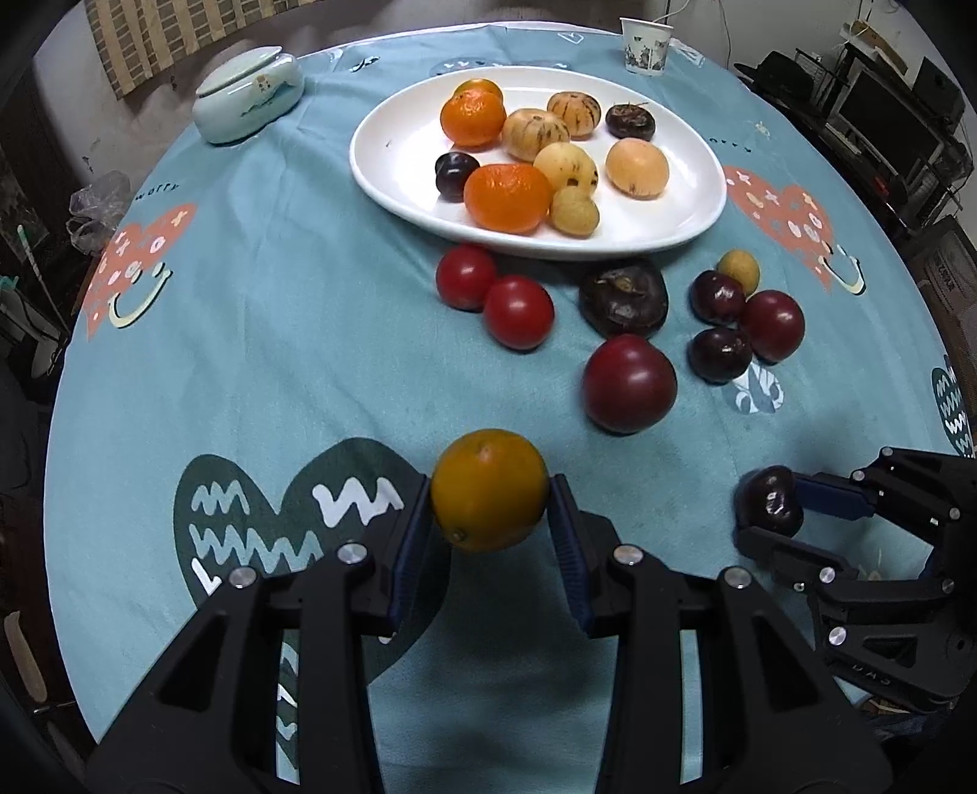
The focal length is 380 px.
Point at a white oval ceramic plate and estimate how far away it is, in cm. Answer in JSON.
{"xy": [391, 159], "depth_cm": 21.9}
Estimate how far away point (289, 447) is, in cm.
14.9
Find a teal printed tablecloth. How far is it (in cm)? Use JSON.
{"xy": [275, 318], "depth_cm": 17.5}
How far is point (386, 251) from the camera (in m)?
0.194
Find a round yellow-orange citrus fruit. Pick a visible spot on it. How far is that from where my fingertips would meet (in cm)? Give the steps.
Where the fingertips would meet: pixel (487, 485), depth ≈ 13.1 cm
Round yellow-orange citrus fruit: pixel (488, 488), depth ≈ 10.1 cm
Ahead = object depth − fingertip depth = 10.1 − 13.1 = -3.0 cm
Right of the fingertips ≈ 0.0 cm
Down from the fingertips ≈ -0.7 cm
Straight-line distance = √(ahead² + right² + down²) = √((-3.0)² + 0.0² + (-0.7)²) = 3.1 cm
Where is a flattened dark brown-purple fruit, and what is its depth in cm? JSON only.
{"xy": [622, 300], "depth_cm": 16.1}
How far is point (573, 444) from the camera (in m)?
0.153
